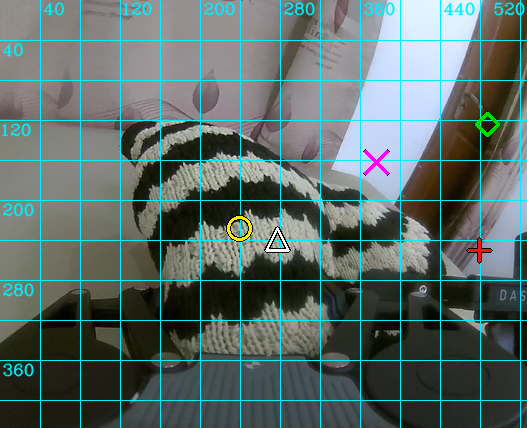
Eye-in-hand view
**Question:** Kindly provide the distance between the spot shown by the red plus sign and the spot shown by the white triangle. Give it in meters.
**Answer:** 1.794

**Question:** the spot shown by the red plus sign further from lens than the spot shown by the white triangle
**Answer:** yes

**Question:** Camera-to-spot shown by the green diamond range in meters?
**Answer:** 0.965

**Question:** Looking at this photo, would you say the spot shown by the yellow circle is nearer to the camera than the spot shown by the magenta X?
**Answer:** yes

